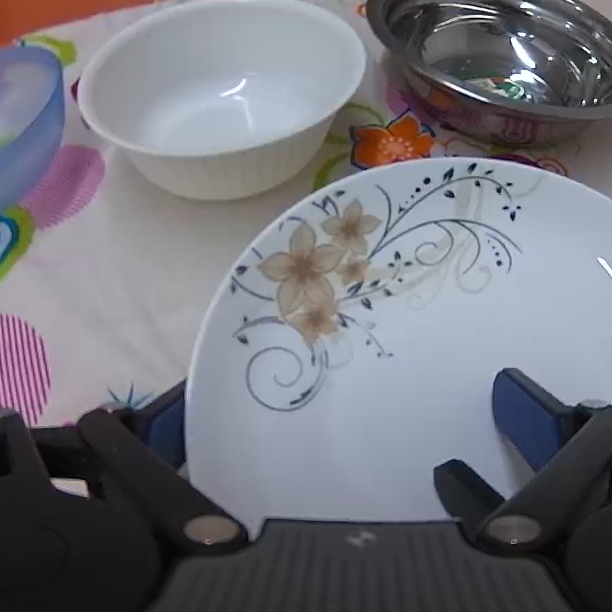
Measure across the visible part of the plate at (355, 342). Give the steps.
Physical span ~ 10.1 cm
Edges: (404, 162), (482, 475)
Span in pixels = sqrt((482 - 404)**2 + (475 - 162)**2) = 323 px
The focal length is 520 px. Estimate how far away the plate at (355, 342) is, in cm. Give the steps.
Distance from the camera = focal length * physical span / span in pixels = 520 * 10.1 / 323 = 16.3 cm
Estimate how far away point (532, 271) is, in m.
0.18
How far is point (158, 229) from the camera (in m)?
0.19
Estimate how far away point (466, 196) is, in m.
0.17
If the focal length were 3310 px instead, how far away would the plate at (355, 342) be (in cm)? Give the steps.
Distance from the camera = focal length * physical span / span in pixels = 3310 * 10.1 / 323 = 103.5 cm
